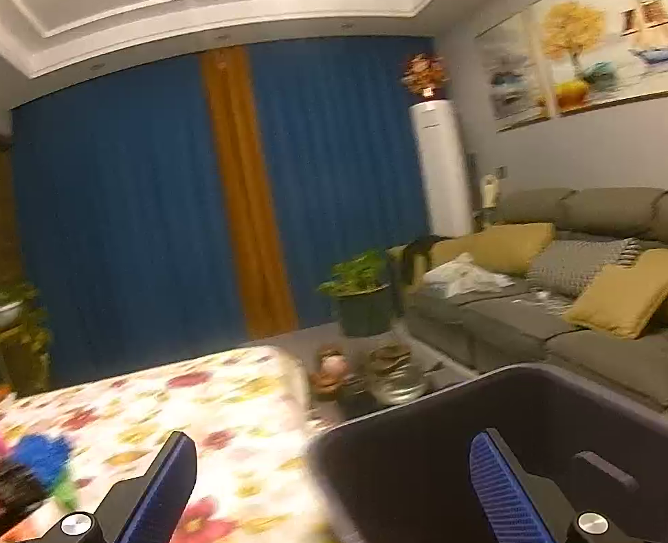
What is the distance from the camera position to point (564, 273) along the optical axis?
1.931 meters

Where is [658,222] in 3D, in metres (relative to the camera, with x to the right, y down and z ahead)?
(1.502, -0.289, 1.561)

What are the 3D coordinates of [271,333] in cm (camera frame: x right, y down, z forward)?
(-49.3, 48.2, 328.8)

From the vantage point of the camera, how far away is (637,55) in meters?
1.603

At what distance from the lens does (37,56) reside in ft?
7.603

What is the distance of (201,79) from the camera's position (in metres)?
3.079

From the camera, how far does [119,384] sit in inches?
26.56

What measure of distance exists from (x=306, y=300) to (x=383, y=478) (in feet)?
10.027

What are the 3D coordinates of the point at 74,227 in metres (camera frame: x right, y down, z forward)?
(-2.019, -0.406, 2.892)

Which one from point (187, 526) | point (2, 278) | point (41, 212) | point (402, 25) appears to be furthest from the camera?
point (402, 25)

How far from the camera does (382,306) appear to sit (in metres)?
1.374

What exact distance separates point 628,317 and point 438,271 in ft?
4.280

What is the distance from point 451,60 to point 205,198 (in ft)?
7.913

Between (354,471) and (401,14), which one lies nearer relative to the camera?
(354,471)

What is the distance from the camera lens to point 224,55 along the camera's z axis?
3109 mm

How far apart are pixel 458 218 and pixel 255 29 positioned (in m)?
2.179

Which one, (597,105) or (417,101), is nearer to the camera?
(597,105)

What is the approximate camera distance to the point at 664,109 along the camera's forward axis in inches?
61.09

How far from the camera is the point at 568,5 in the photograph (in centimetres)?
193.3

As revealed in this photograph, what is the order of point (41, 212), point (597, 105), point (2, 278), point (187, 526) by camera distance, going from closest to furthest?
point (187, 526), point (597, 105), point (2, 278), point (41, 212)

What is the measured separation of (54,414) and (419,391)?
79.4 cm

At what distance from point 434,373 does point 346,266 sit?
50.4 centimetres
